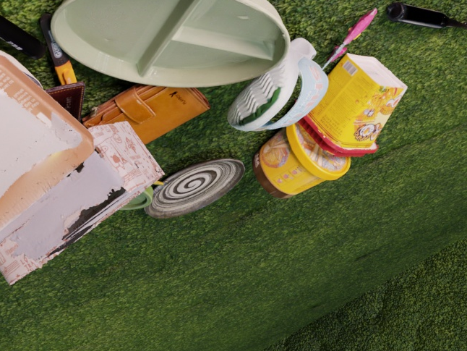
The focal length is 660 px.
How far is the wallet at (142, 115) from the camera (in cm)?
80.6
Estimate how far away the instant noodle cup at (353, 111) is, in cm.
96.7
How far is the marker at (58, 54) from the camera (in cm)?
69.5
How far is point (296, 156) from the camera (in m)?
0.991
